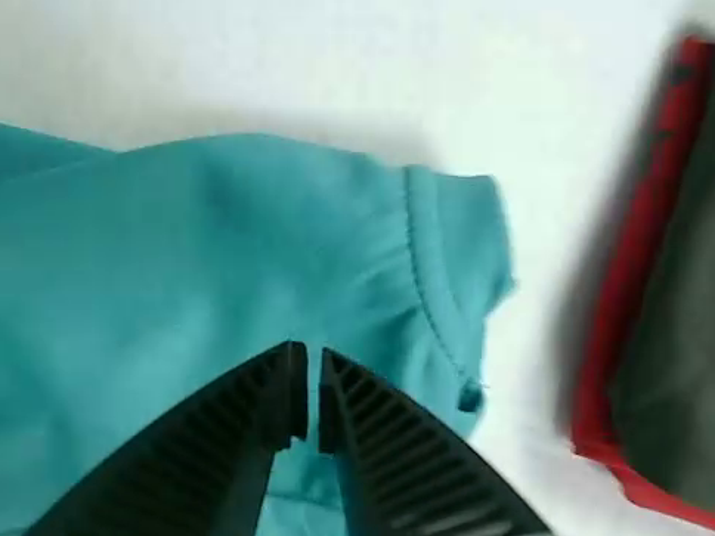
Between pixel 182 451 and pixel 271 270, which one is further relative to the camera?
pixel 271 270

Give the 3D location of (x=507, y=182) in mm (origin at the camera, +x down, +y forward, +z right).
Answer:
(-27, 214, 48)

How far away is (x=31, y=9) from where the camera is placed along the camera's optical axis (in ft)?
0.64

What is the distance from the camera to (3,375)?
0.569 feet

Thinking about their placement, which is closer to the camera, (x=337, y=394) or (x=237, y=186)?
(x=337, y=394)

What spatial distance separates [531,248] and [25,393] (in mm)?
153

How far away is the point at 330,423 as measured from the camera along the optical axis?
4.86 inches

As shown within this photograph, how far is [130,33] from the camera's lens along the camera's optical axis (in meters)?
0.20

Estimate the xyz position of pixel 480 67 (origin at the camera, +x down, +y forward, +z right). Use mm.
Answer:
(-64, 215, 39)

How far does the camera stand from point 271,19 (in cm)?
20.5

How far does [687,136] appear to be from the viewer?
21.1 cm

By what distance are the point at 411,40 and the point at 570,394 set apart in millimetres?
123

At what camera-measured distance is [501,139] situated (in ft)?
0.70

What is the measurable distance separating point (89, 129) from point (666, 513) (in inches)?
8.06

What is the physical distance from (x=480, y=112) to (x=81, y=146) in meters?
0.12

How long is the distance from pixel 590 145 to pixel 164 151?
0.440 feet

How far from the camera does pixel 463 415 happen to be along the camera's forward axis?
20.1 cm

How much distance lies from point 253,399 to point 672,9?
20.1 cm

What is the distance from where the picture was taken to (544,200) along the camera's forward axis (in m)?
0.21

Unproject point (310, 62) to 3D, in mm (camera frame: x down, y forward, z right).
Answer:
(-64, 206, -14)

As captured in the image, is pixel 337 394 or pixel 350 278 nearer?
pixel 337 394
